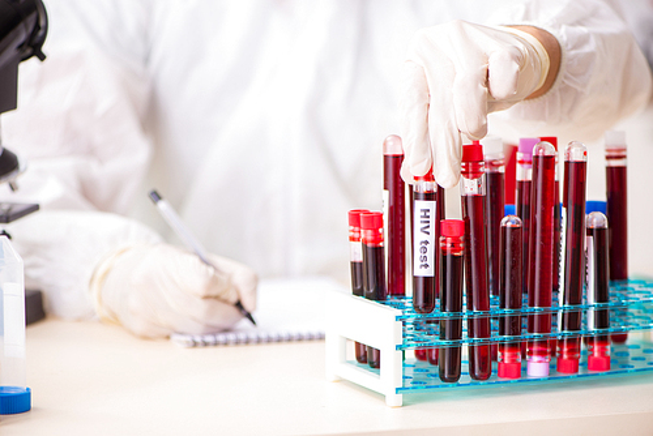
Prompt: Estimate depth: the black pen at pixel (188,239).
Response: Approximately 846 mm.

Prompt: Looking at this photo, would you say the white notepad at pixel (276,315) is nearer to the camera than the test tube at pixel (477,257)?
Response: No.

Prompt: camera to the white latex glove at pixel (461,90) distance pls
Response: Approximately 661 mm.

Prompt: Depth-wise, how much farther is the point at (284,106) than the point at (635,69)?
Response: Approximately 226 mm.

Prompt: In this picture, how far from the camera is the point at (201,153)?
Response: Approximately 1096 mm.

